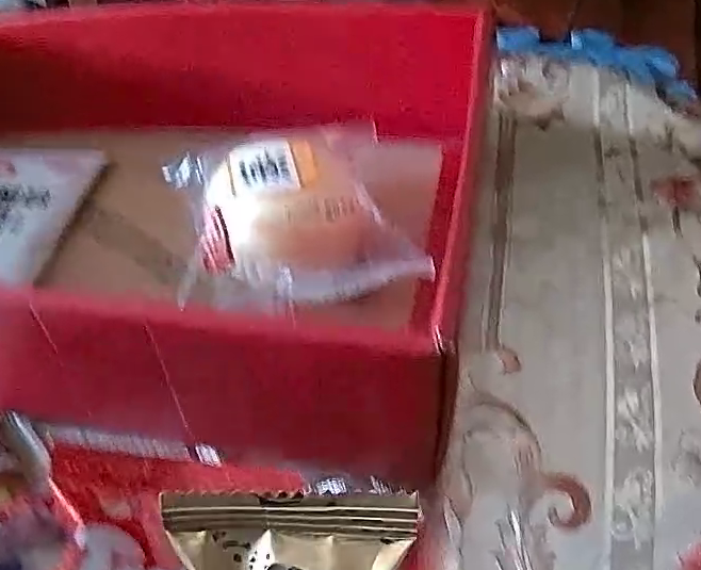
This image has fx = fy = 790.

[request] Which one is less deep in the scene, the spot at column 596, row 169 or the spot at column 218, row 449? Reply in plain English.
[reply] The spot at column 218, row 449 is nearer the lens.
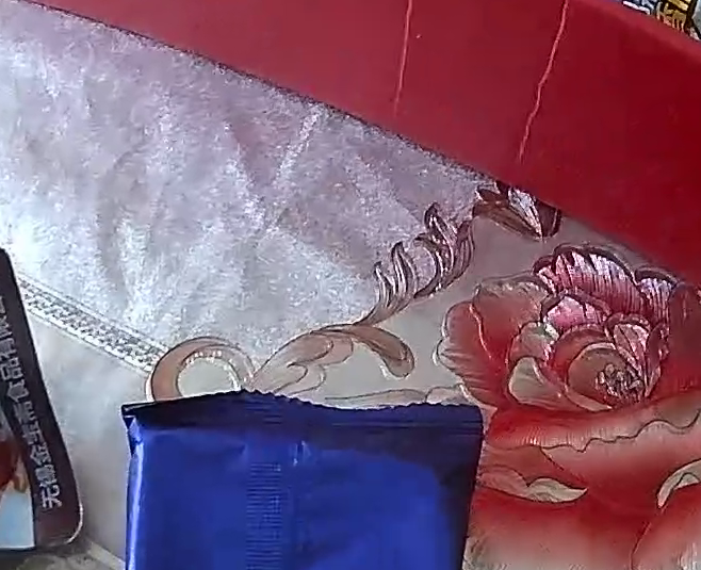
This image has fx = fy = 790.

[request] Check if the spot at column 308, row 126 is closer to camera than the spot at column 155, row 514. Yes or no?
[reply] No.
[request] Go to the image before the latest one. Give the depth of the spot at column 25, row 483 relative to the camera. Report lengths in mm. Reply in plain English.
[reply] 230 millimetres from the camera.
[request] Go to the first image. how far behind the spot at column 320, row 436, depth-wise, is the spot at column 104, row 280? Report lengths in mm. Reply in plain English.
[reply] It's 81 millimetres farther away.
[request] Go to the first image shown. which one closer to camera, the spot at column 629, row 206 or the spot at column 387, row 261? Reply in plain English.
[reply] The spot at column 387, row 261.
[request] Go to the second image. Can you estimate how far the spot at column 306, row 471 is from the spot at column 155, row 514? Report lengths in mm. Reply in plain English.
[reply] I'd say 28 millimetres.
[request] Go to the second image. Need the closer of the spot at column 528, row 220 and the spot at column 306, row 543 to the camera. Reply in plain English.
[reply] Pretty sure it's the spot at column 306, row 543.
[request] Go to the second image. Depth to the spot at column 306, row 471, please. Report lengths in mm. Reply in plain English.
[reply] 138 millimetres, roughly.
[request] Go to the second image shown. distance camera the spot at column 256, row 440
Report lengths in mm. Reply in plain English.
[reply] Somewhere near 140 millimetres.
